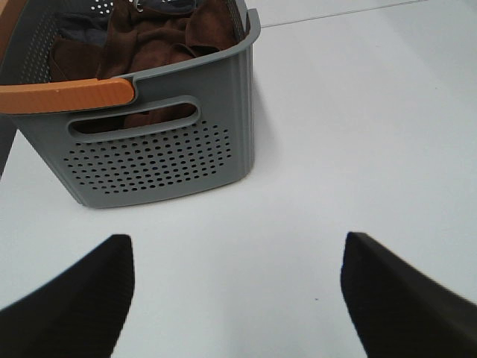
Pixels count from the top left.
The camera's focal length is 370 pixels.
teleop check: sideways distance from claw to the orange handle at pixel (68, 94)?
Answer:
Left 0.134 metres
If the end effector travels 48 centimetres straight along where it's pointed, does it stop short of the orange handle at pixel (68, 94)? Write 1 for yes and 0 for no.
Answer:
0
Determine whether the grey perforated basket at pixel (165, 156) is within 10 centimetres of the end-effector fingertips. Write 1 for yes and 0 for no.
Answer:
0
